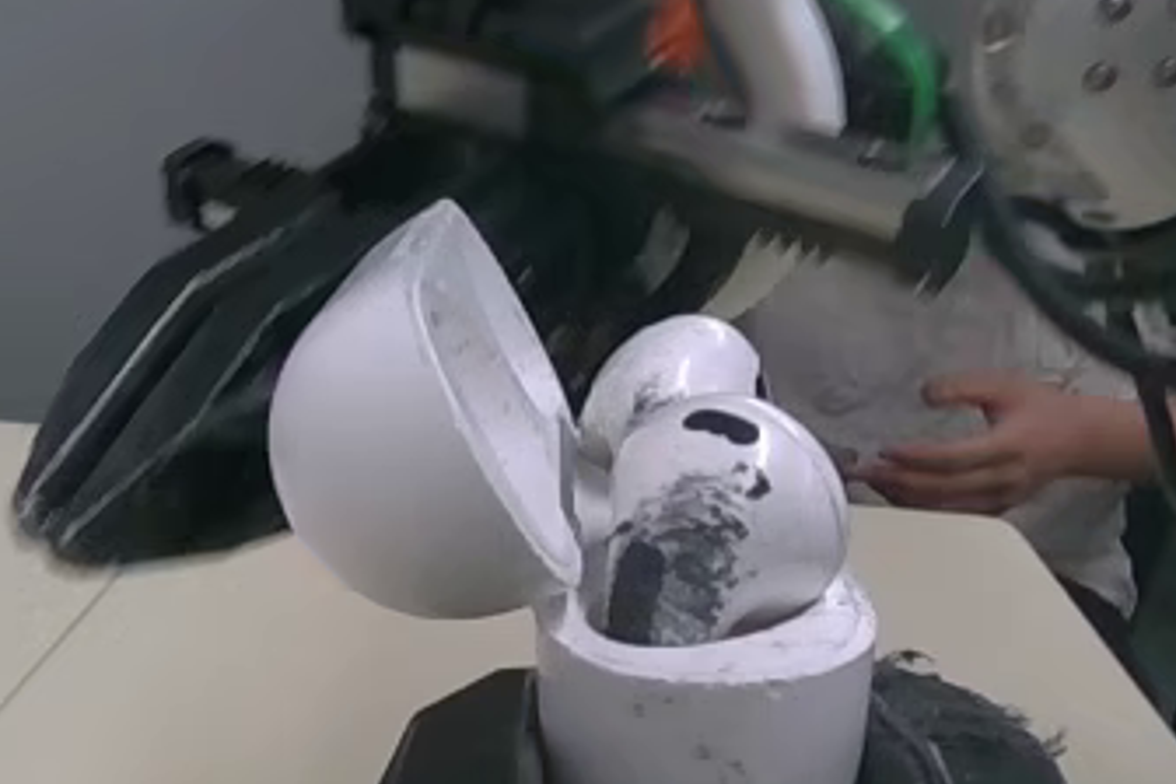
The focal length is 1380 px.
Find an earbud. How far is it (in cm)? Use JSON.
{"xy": [729, 512], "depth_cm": 7.9}
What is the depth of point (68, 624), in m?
0.451
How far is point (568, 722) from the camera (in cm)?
8.1
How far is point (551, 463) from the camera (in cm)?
8.7
